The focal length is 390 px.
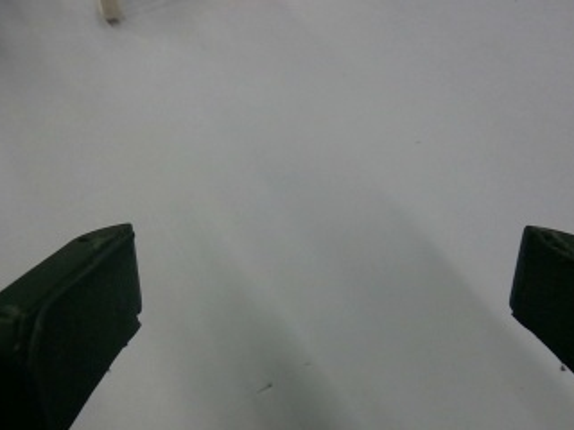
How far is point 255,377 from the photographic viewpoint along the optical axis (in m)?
0.157

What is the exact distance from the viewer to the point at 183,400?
0.152 metres

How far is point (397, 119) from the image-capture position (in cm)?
22.7

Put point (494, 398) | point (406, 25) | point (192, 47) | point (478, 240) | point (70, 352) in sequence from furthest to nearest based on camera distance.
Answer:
point (406, 25)
point (192, 47)
point (478, 240)
point (494, 398)
point (70, 352)

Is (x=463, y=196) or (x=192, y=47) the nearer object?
(x=463, y=196)

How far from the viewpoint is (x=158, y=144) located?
21.0cm

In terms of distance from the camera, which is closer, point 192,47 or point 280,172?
point 280,172

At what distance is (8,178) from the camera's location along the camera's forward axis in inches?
7.67

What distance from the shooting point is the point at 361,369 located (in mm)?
160

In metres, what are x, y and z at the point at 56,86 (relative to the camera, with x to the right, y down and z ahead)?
(-0.134, -0.074, 0.226)

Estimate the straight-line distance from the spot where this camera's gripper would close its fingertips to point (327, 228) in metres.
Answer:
0.079

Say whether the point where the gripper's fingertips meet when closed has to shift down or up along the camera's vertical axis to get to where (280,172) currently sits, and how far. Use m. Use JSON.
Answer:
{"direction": "up", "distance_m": 0.028}

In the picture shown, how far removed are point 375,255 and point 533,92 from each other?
162 millimetres

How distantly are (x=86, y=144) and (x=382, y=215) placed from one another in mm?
159

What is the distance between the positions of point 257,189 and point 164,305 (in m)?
0.072

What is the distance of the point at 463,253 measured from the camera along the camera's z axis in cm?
18.8

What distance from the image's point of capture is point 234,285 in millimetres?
175

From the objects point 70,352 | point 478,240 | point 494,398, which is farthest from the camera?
point 478,240

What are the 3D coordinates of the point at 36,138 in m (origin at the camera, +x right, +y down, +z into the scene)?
(-0.133, -0.041, 0.207)

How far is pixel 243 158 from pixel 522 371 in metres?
0.163

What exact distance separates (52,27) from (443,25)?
0.861 ft

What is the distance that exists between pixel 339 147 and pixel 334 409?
130 mm

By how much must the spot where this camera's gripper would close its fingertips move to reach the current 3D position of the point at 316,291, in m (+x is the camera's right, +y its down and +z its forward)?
(0.003, 0.028, 0.063)

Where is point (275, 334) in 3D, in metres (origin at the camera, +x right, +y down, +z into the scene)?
(-0.005, 0.051, 0.165)

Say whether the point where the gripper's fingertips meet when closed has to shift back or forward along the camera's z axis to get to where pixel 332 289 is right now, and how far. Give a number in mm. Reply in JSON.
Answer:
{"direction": "forward", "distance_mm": 64}

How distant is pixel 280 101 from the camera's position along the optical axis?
229 millimetres

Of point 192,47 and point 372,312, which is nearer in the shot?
point 372,312
